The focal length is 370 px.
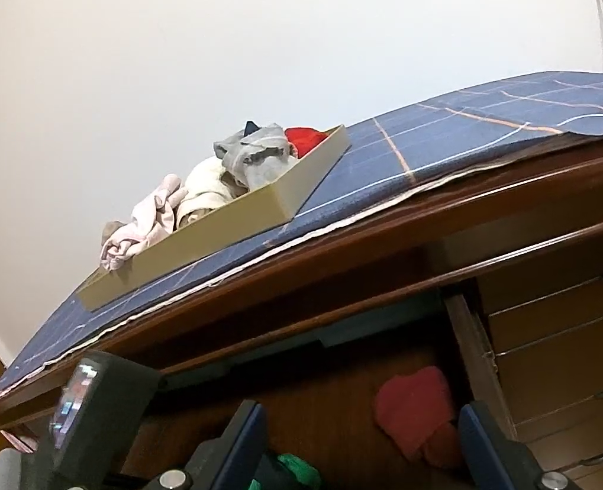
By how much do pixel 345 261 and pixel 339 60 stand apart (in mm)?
627

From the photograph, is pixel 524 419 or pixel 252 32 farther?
pixel 252 32

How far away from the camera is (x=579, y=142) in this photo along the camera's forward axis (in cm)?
16.4

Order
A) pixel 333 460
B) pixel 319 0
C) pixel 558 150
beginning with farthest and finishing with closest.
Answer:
pixel 319 0 → pixel 333 460 → pixel 558 150

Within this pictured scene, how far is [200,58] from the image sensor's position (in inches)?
27.99

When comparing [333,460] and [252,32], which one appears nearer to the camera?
[333,460]

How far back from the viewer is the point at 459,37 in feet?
2.068

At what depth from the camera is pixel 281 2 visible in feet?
2.122

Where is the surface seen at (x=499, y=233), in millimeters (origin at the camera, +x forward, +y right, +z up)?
(178, 105, 9)

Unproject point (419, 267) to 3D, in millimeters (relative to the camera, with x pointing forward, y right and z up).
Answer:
(197, 65, -12)

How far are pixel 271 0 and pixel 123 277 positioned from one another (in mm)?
630

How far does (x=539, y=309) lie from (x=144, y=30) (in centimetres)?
91.1

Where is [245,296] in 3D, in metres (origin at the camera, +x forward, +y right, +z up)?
(0.216, -0.033, -0.030)

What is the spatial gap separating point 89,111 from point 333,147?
0.742 meters

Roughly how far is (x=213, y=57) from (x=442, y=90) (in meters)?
0.483

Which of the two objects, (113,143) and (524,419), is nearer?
(524,419)

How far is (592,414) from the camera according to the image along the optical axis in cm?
27.1

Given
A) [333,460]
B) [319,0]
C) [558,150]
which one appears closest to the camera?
[558,150]

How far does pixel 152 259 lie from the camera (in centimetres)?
31.4

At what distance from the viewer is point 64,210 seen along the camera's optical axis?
0.897 meters

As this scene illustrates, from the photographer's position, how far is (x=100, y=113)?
0.780 metres

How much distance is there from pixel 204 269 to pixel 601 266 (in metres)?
0.286

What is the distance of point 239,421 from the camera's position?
0.318 ft
